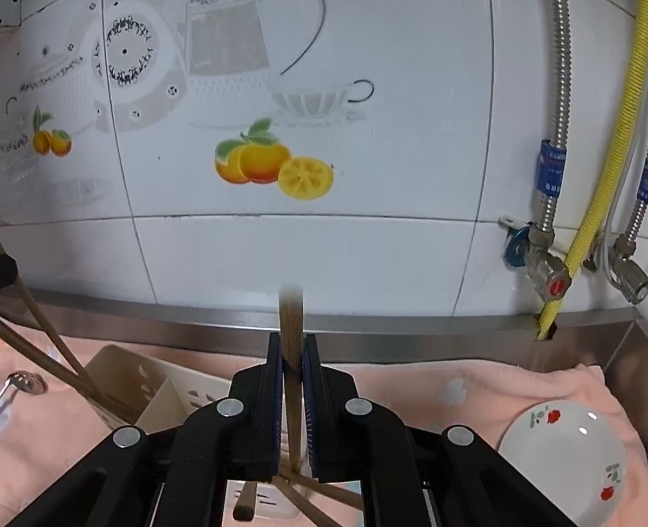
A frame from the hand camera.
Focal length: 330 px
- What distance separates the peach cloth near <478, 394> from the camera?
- Approx. 14 inches.
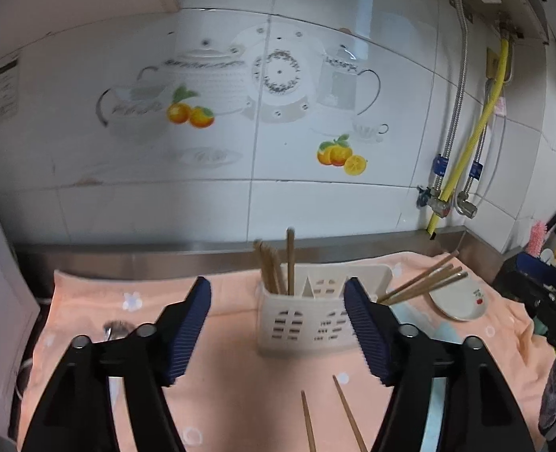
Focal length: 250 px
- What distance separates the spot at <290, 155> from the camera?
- Approx. 14 inches.
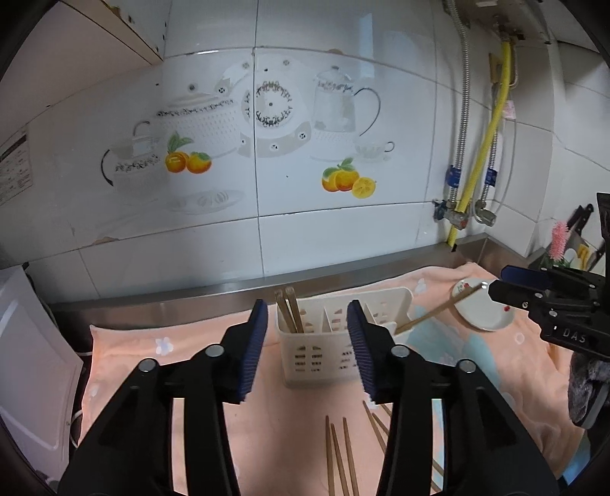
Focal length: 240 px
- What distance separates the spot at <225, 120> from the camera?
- Approx. 10 inches.
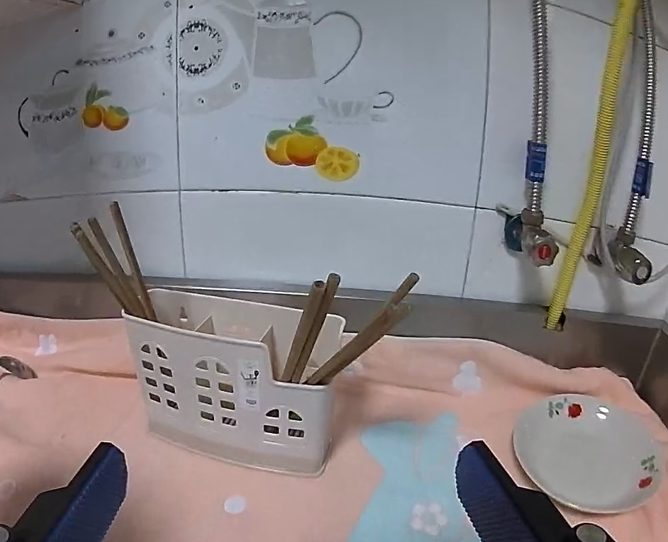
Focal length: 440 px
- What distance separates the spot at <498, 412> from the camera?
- Approx. 18 inches.
